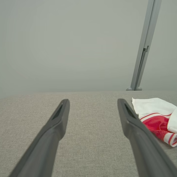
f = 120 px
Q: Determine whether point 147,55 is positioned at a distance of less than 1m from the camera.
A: Yes.
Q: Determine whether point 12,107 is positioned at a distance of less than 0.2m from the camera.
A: No.
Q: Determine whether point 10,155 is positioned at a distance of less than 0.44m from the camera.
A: Yes.
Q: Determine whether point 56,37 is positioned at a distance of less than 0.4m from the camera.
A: No.
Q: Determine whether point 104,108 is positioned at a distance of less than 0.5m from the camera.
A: Yes.
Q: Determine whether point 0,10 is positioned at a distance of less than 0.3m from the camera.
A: No.
